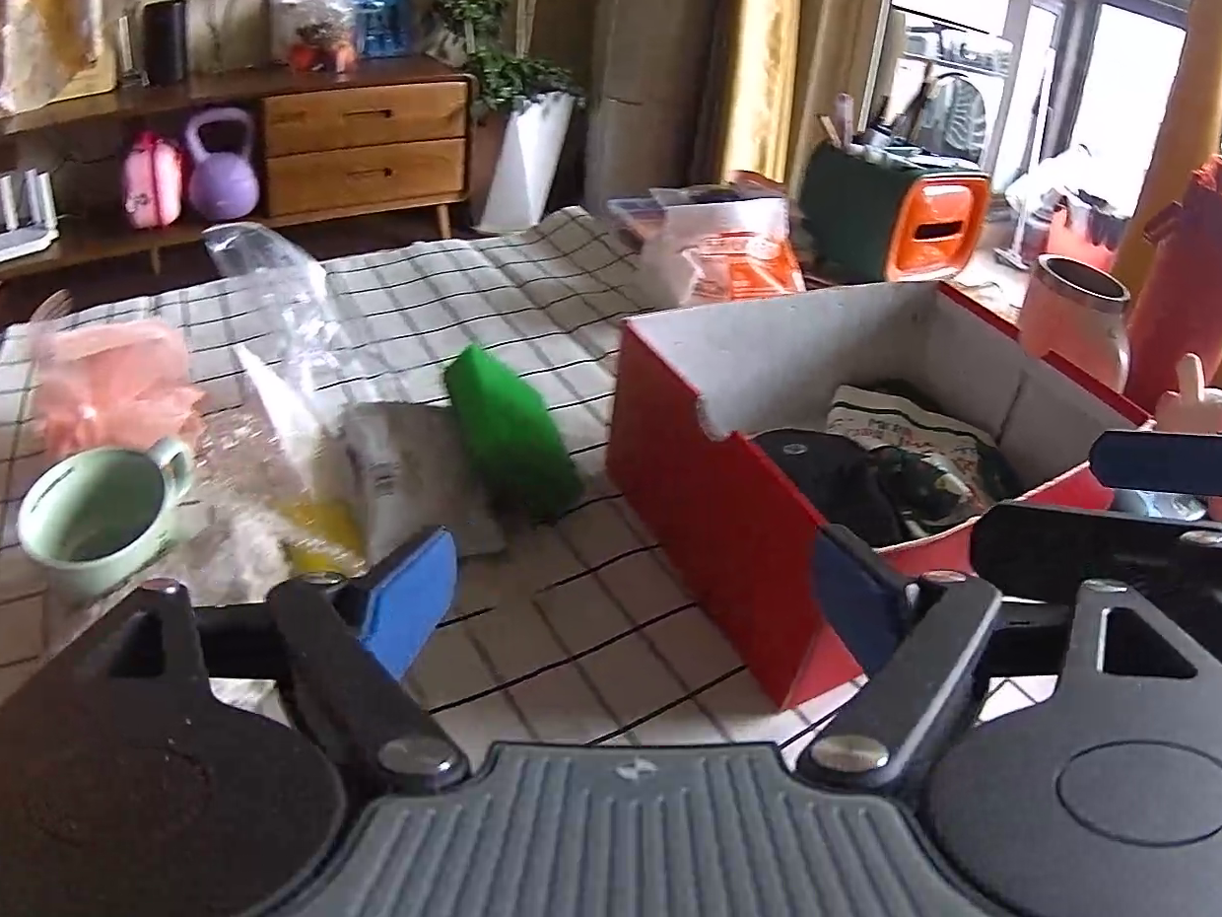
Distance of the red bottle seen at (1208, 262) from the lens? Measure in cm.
47.0 cm

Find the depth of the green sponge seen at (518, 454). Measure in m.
0.378 m

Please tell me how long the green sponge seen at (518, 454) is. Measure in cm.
11.3 cm

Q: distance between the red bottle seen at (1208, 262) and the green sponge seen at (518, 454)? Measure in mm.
555 mm

